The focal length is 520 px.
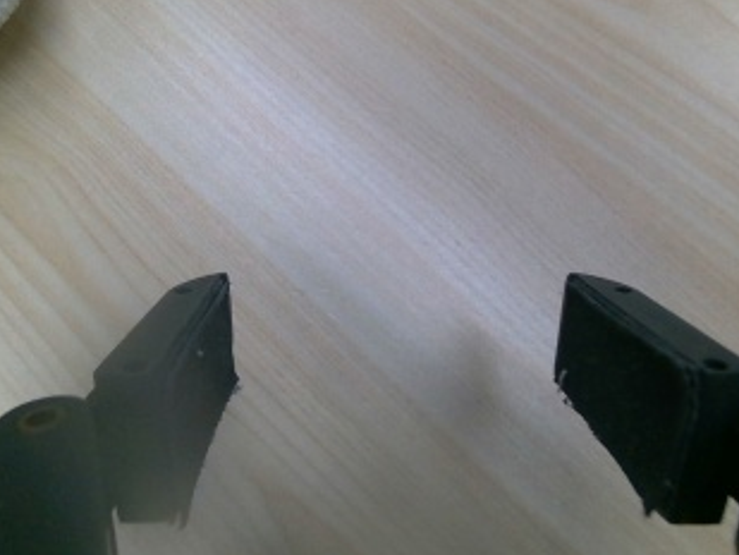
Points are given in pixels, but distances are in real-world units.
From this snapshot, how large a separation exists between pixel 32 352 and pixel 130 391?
3.24 inches

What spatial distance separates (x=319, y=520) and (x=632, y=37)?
0.525 feet

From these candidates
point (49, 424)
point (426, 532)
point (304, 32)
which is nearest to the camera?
point (49, 424)

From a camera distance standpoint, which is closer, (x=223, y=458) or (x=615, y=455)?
(x=615, y=455)

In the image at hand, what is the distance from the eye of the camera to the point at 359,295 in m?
0.133

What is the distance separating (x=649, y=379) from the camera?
2.96 inches

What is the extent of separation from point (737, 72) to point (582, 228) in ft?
0.229

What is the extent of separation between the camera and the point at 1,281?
127 millimetres

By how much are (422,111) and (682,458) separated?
10.7 cm

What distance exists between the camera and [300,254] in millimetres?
134

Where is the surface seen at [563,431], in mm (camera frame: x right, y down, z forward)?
(48, 38, 130)

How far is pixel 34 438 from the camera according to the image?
5.8cm

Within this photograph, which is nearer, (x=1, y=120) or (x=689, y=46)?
(x=1, y=120)

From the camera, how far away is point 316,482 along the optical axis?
0.124 metres

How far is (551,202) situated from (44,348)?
13.6 centimetres

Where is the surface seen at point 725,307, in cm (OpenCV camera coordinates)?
(9.4, 0.8, 14.0)

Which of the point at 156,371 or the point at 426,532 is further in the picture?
the point at 426,532

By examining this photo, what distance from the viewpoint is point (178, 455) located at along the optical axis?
6.9 centimetres

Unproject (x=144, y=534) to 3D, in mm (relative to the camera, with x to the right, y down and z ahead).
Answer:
(-52, 59, 117)

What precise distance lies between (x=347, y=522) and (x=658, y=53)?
0.156m

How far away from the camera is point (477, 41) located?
5.96 inches

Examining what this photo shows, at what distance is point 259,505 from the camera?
0.400 ft

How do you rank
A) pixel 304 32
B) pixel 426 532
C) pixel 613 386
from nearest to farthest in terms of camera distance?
pixel 613 386 → pixel 426 532 → pixel 304 32
